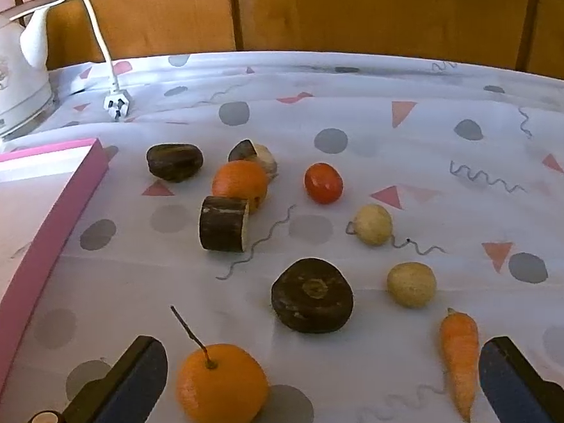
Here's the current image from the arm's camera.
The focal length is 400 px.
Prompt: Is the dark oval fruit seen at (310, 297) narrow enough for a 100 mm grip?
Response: yes

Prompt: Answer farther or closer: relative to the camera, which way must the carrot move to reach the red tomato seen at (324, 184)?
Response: farther

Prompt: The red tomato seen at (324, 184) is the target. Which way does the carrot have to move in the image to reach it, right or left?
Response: left

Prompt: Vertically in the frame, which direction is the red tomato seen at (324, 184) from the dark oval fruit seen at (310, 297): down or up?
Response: up

